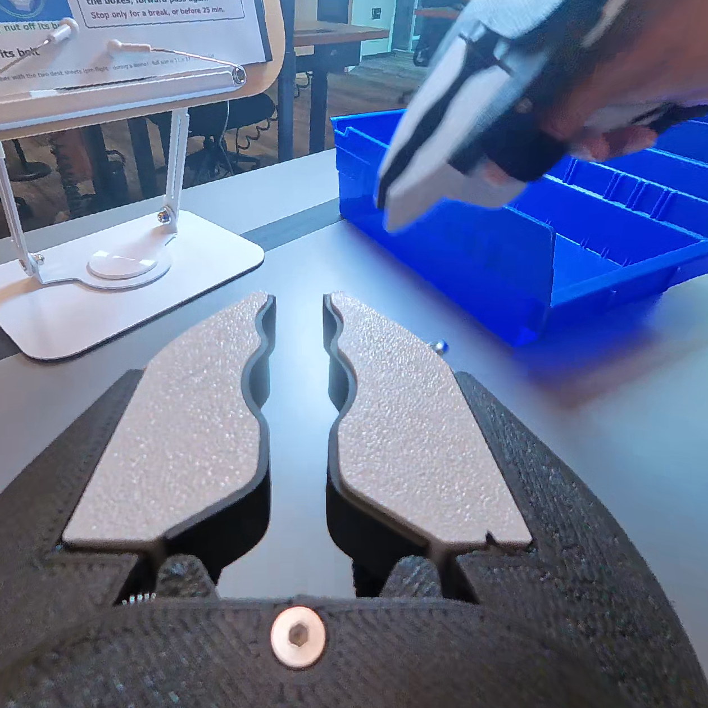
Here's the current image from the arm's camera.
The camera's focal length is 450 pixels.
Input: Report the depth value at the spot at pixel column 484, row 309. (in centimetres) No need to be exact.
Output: I'd estimate 38 cm.
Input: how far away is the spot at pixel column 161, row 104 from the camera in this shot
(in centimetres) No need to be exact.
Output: Approximately 30 cm.
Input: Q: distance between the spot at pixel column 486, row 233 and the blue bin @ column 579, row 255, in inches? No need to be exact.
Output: Close to 7 in.
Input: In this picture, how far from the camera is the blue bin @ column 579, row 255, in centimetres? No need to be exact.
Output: Depth: 48 cm.
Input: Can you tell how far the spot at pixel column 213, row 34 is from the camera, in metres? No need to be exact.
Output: It's about 0.31 m away.
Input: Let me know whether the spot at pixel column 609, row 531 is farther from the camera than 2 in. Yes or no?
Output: yes
